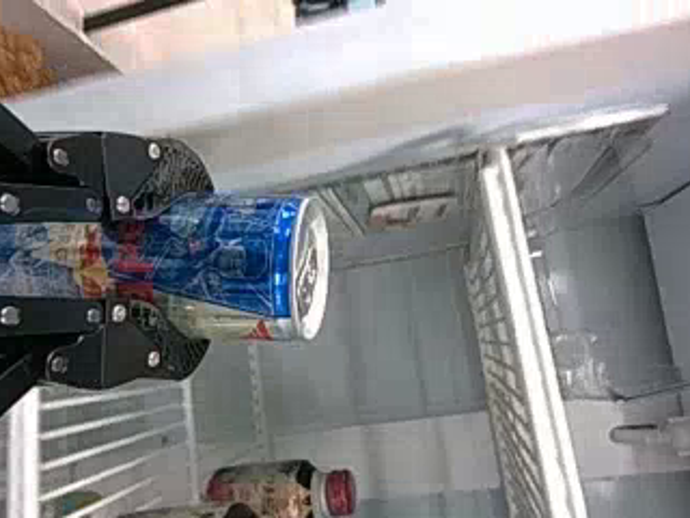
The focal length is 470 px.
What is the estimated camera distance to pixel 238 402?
563 millimetres

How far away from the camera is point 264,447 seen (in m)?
0.564

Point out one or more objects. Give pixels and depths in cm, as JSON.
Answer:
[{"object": "can", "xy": [233, 260], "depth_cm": 14.0}]

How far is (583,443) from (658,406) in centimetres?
8.8

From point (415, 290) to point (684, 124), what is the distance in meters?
0.343

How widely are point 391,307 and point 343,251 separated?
0.126 m

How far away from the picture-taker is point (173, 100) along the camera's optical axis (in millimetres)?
219

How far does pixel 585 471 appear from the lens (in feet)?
1.617

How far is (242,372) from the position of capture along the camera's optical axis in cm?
57.5

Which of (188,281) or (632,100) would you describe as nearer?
(188,281)

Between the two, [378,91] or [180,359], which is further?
[378,91]

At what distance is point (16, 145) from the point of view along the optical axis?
11.1cm

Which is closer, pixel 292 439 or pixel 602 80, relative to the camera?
pixel 602 80

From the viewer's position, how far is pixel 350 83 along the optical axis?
0.663 feet

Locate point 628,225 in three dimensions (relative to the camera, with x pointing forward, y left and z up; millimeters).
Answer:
(522, -323, 38)

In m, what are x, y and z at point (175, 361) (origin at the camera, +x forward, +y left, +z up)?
(0.155, 0.055, -0.034)

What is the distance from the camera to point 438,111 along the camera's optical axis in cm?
22.7

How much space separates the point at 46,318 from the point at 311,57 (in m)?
0.151
